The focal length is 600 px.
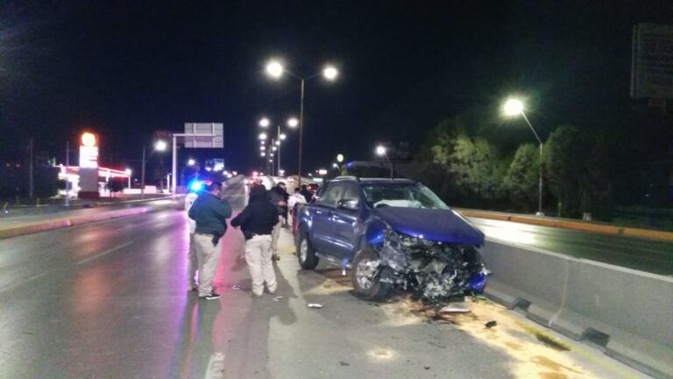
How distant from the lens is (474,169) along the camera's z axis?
53.8 m

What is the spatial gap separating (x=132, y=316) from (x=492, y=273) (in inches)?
214

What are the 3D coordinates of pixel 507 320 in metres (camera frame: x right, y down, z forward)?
(2.35, 1.80, 8.19)

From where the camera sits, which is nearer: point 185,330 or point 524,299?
point 185,330

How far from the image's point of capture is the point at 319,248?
39.8 ft

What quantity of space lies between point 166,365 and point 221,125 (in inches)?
2241

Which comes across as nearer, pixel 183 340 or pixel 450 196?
pixel 183 340

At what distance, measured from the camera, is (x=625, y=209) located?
42.5m

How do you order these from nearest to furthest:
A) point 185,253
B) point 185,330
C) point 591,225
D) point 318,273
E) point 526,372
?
point 526,372 < point 185,330 < point 318,273 < point 185,253 < point 591,225

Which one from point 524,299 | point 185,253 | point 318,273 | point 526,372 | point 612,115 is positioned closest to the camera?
point 526,372

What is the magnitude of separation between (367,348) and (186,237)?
1396 cm

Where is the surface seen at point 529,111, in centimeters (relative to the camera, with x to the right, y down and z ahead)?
(1579, -634, 4872)

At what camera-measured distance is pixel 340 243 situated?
1092 centimetres

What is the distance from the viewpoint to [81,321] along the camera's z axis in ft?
25.6

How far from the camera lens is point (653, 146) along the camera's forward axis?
140 feet

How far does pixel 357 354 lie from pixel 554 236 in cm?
2038

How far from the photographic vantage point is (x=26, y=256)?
1469 cm

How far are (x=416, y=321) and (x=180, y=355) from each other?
10.7 feet

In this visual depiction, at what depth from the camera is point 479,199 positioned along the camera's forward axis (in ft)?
184

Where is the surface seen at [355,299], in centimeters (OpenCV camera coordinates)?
(30, 176, 955)

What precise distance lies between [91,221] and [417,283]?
2239 centimetres

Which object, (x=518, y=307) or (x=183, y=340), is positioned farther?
(x=518, y=307)

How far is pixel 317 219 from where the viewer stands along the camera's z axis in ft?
40.0
